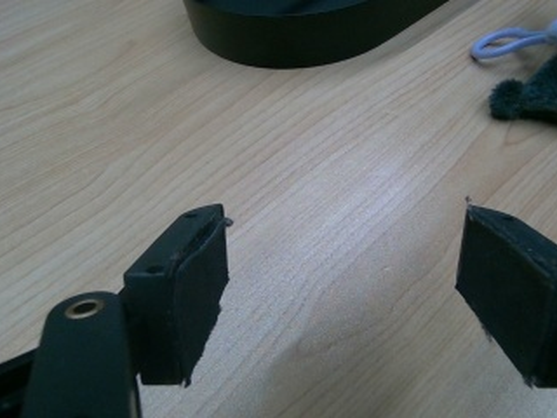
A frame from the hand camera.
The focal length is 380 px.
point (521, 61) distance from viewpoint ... 19 centimeters
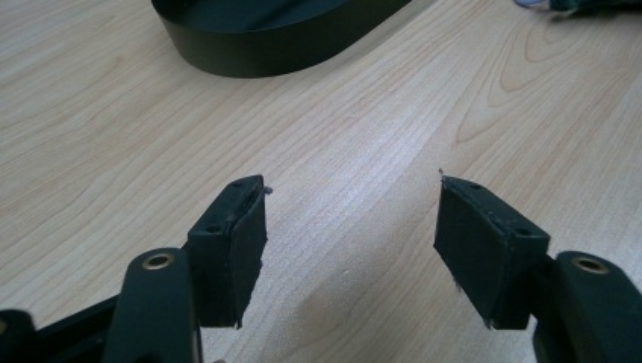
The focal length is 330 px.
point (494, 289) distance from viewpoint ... 7 centimeters
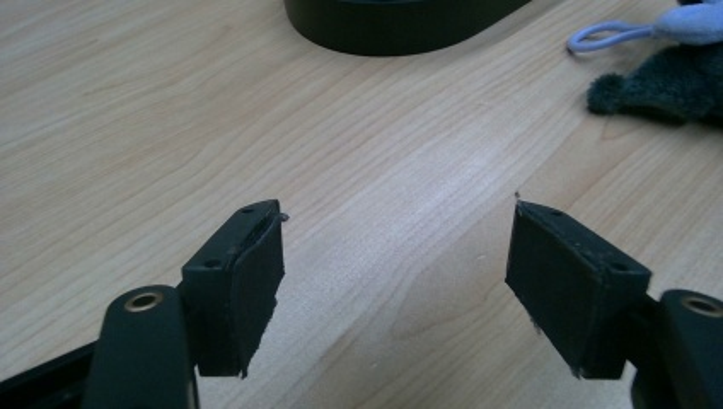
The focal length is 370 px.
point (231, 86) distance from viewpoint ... 21 centimeters
